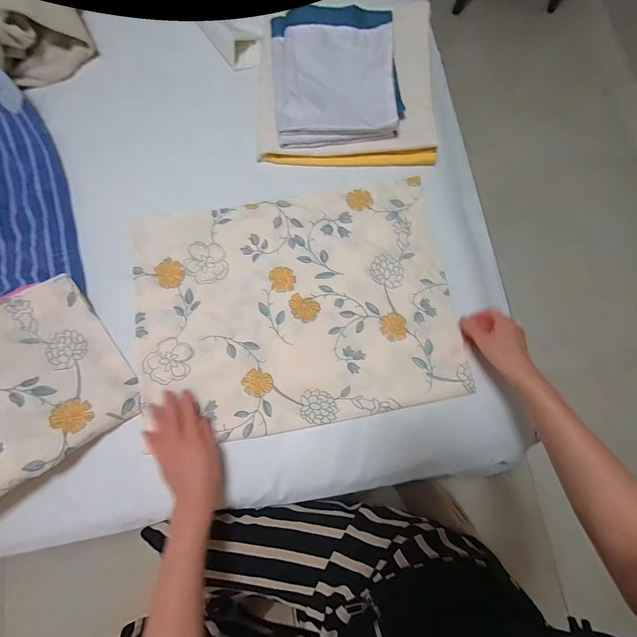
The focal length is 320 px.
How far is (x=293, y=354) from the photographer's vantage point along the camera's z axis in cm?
55.0

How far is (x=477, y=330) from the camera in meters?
0.511

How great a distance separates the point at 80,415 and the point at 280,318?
1.119 ft

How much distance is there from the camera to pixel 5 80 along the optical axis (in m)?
0.598

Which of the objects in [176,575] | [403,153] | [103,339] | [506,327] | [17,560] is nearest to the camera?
[176,575]

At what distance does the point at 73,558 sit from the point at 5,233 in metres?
1.065

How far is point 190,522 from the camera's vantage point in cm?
40.9

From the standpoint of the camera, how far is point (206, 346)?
54.3 cm

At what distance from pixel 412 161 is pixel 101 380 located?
2.242 ft

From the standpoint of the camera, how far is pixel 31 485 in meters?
0.515

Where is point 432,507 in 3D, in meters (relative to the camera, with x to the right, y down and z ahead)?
(0.243, 0.402, 0.679)

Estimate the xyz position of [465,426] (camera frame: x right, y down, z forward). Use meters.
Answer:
(0.245, 0.181, 0.532)

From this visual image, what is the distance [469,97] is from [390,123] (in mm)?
1633

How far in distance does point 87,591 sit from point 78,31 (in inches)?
62.15

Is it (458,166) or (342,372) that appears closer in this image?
(342,372)

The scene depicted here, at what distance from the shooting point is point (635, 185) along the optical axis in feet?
4.385

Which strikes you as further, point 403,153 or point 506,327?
point 403,153

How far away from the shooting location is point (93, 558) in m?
1.102

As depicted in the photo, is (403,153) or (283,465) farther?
(403,153)

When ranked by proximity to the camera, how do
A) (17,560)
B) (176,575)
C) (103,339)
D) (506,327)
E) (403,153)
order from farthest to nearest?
(17,560)
(403,153)
(103,339)
(506,327)
(176,575)

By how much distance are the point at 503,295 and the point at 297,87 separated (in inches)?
21.71

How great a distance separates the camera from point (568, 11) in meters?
1.445

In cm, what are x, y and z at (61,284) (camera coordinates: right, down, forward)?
(-43.1, -5.7, 53.4)
